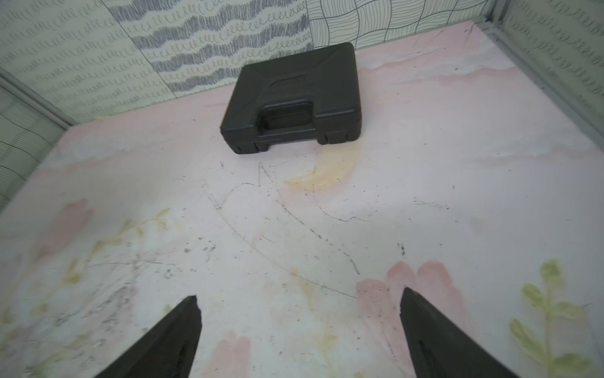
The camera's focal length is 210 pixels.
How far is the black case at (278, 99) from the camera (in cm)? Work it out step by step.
Physical size ≈ 22.3 cm
Edges: (228, 106), (358, 90)
Size in pixels = √((358 − 228)² + (106 − 90)²) = 131 px
Distance from the camera = focal length × physical size / size in pixels = 210 × 22.3 / 131 = 35.7 cm
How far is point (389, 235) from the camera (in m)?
0.264
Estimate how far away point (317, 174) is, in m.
0.338
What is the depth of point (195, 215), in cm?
35.6
